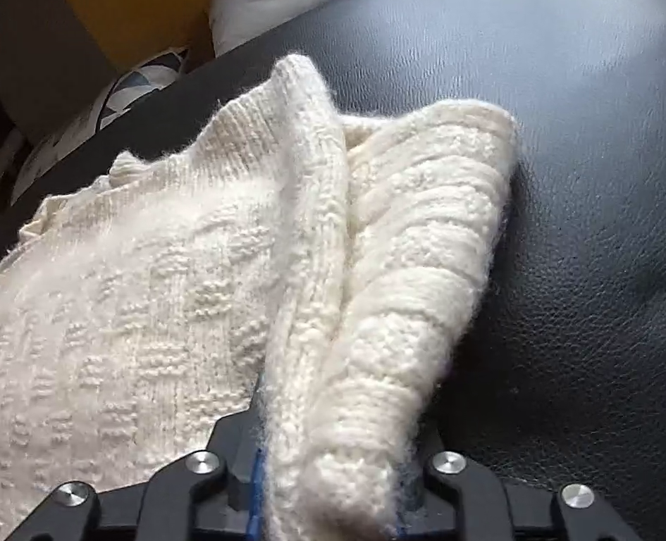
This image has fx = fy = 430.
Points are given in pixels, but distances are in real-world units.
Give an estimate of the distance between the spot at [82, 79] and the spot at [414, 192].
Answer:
40.3 inches
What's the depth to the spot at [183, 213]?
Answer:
7.6 inches
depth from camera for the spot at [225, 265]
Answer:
6.2 inches
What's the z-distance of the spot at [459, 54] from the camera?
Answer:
8.0 inches
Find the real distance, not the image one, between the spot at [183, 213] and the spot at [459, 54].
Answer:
6.4 inches
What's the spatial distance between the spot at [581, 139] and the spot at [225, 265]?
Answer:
5.8 inches
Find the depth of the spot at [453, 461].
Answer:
3.3 inches
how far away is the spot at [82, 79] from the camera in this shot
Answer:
32.6 inches
